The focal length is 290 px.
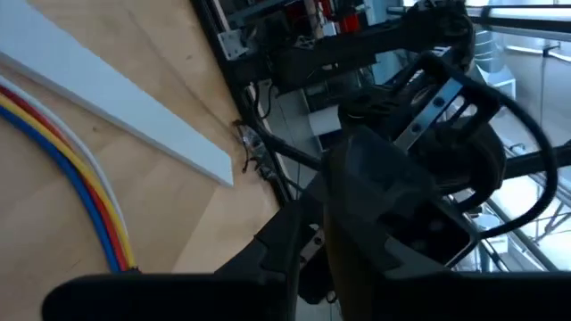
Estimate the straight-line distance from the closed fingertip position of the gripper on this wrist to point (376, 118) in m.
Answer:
0.122

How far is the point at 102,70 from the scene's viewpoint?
0.249m

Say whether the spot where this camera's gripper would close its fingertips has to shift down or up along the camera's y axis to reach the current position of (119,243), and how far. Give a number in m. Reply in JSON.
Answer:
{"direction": "down", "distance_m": 0.043}

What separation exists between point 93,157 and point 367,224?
0.218m

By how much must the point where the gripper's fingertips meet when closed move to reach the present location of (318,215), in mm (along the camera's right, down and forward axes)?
(10, 15, 81)

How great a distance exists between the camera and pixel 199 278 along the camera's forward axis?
35mm

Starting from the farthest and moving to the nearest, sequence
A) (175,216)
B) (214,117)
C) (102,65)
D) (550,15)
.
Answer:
(550,15) > (214,117) > (175,216) > (102,65)

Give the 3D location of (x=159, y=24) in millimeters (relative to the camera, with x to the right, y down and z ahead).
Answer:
(-167, -181, 374)

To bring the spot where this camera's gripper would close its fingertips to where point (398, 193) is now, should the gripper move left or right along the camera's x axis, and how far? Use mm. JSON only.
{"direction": "right", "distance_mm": 55}

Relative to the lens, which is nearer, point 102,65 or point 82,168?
point 82,168

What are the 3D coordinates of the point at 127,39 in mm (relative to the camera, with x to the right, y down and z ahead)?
(-170, -131, 303)

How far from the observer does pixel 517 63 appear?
320.9 cm

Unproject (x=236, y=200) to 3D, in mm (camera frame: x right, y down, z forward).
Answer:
(-81, 59, 463)

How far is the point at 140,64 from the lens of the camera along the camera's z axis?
31.4 cm

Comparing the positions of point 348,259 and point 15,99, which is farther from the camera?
point 15,99

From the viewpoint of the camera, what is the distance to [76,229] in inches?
7.72

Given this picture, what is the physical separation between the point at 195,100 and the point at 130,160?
17.8cm

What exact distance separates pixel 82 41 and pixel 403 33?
426 mm

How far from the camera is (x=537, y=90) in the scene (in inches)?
117.69

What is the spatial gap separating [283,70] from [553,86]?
3.516 m

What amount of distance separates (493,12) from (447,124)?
2.945 metres

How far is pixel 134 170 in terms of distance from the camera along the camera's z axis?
26.3 centimetres

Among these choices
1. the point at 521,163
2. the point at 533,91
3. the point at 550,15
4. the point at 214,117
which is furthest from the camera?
the point at 533,91

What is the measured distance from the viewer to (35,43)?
19.6 cm

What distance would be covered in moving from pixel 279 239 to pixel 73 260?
0.186 metres

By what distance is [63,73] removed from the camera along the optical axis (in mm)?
211

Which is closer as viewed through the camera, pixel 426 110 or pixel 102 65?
pixel 426 110
